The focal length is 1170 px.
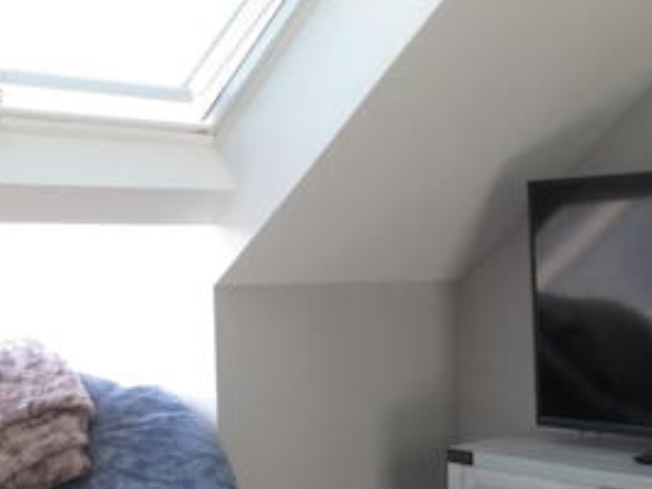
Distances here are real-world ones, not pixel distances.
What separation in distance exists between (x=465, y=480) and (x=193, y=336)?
0.91 m

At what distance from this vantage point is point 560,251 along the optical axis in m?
3.24

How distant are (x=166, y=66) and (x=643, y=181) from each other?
4.27 ft

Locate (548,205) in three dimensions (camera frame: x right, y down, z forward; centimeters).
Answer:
(62, -11, 326)

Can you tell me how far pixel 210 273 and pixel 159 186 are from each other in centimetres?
33

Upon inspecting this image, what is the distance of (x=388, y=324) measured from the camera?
3861 mm

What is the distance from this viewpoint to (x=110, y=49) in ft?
10.3

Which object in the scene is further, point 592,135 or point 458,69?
point 592,135

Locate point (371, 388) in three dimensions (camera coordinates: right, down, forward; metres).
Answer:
(0.15, 0.47, 3.80)

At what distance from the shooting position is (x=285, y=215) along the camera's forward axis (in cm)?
324

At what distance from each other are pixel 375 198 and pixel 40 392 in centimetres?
107

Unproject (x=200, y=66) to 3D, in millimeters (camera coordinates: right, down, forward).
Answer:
(-332, -474, 3290)

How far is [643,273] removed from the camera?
9.94ft

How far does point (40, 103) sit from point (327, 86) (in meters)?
0.72

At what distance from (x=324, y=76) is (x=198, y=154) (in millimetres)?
499

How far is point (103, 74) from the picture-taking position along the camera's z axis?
3.14 meters

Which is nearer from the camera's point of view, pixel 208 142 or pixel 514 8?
pixel 514 8

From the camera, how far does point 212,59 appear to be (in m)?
3.27

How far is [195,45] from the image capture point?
10.6 ft

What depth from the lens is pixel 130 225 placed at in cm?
343
